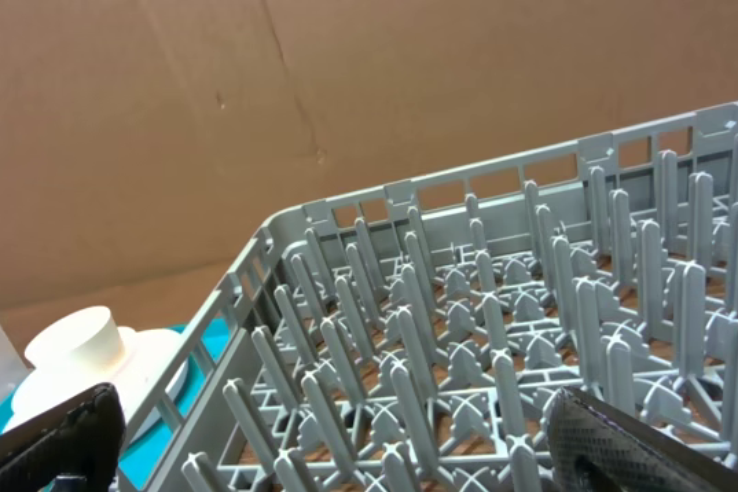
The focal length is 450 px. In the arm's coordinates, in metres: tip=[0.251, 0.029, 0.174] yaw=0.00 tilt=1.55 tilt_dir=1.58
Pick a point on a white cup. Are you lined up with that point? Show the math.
White cup: pixel (73, 348)
Going straight down, the gripper lands: below the image
Error right in the image ≈ -0.268 m
Error up in the image ≈ 0.231 m
Image right, in the arm's axes = (cos(yaw), sin(yaw)) = (cos(0.00), sin(0.00)) = (1.000, 0.000)
Image up, in the arm's axes = (-sin(yaw), cos(yaw)) = (0.000, 1.000)
Move = error right × image right + error up × image up = -0.268 × (1.000, 0.000) + 0.231 × (0.000, 1.000) = (-0.268, 0.231) m
New position = tip + move = (0.251, 0.029) + (-0.268, 0.231) = (-0.017, 0.260) m
Distance to move = √((-0.268)² + 0.231²) = 0.354 m
Lined up (within 0.02 m)? 0.354 ≥ 0.02, so no
